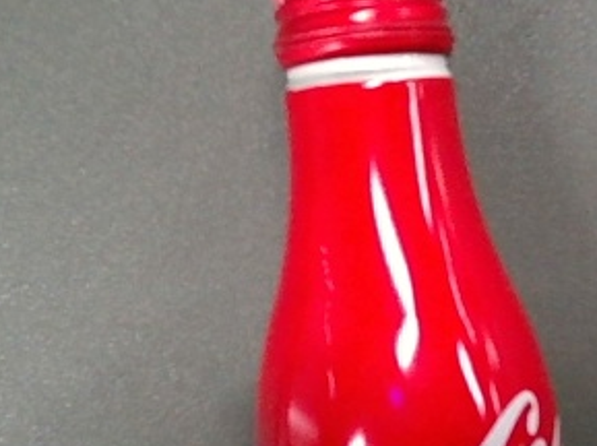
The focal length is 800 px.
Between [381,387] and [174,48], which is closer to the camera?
[381,387]

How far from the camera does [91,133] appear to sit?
166mm

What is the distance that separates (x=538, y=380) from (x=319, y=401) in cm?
3.4

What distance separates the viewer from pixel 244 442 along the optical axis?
166 mm

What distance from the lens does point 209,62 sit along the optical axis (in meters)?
0.16

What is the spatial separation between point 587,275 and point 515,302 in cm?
3.4

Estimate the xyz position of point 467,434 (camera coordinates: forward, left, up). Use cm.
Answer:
(11.1, -2.4, -3.0)

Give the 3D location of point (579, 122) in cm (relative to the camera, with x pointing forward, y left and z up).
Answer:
(14.9, -5.4, 2.0)

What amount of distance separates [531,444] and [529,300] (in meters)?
0.04

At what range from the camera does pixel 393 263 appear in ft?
0.38

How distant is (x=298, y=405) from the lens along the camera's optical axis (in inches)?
4.71

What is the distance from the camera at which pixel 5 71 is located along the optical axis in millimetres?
168

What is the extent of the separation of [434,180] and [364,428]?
3.8cm

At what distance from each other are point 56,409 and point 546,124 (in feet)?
0.38

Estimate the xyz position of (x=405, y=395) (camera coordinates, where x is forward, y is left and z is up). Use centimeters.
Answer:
(11.2, -1.5, -2.5)

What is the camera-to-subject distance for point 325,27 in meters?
0.12

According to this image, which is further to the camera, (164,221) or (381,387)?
(164,221)

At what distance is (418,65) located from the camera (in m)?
0.12

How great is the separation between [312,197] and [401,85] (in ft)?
0.07

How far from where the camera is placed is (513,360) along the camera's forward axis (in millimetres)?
116

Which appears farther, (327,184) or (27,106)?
(27,106)
